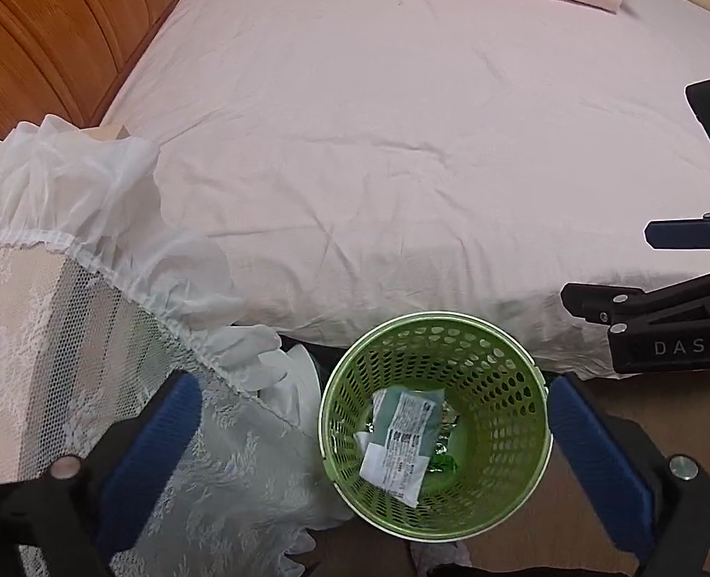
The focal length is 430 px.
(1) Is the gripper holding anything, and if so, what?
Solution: Nothing that can be seen
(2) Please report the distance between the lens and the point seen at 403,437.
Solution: 25.2 inches.
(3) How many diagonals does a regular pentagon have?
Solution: Five
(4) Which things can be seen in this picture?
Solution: There is a green basket with wrappers in it, a bed with a pale sheet, some wooden furniture, a white lace cover and parts of black and blue grippers.
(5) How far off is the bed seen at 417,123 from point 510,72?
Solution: 10.0 inches.
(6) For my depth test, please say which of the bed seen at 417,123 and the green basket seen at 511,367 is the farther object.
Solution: The bed.
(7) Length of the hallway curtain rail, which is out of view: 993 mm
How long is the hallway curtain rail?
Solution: The hallway curtain rail is 993 mm long.
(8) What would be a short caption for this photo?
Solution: Gripper above a bedside wastebasket
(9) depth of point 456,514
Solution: 18.7 inches.
